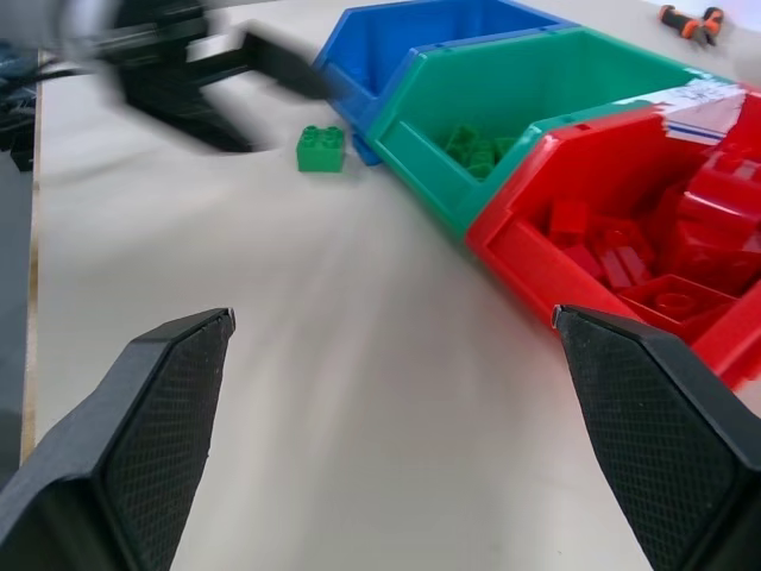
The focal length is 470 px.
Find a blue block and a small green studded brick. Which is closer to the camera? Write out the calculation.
Blue block: at (371, 48), depth ≈ 39.7 cm
Small green studded brick: at (321, 145), depth ≈ 33.7 cm
Compare the depths: 33.7 < 39.7
Closer: small green studded brick
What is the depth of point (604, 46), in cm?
32.7
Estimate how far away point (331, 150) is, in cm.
33.4
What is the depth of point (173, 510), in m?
0.070
